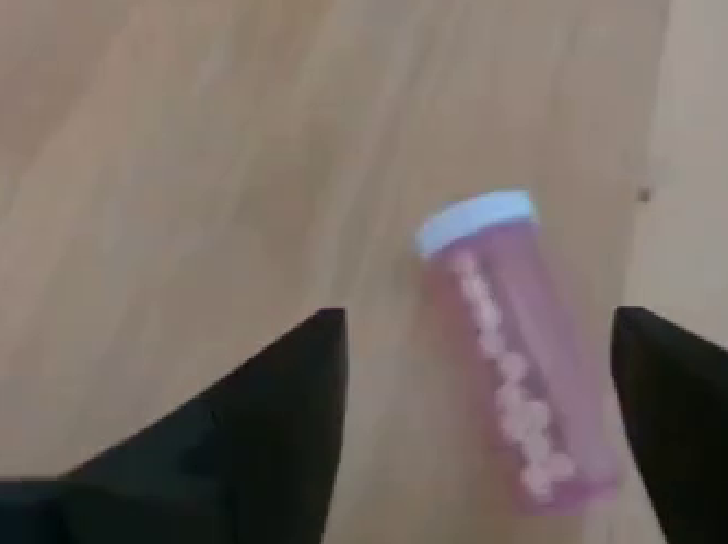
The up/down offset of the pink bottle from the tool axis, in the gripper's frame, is 0.032 m down.
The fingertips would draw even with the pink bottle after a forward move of 0.037 m.
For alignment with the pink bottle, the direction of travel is right.
